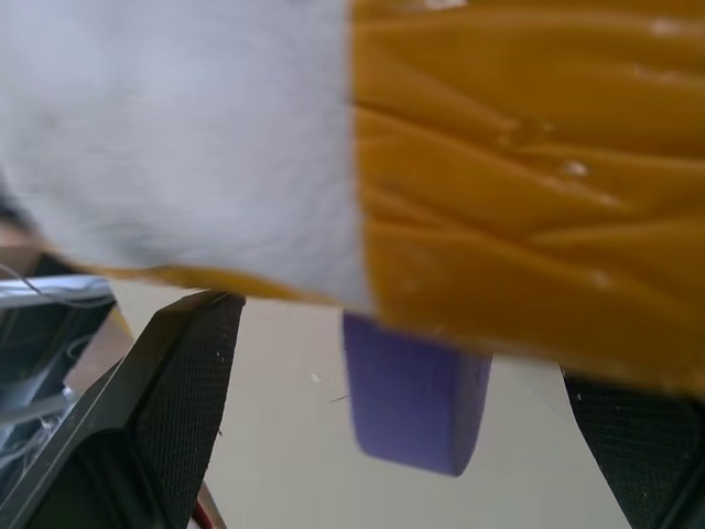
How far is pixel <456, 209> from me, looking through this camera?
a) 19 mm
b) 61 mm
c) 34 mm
b
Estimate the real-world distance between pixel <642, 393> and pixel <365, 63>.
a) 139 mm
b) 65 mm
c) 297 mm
b
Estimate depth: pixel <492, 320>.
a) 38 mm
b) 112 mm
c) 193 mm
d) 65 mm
d
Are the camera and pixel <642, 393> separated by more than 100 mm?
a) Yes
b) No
b
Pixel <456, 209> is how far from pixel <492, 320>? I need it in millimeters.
18 mm.
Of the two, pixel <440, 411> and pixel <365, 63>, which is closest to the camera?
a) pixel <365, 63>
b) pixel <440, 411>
a
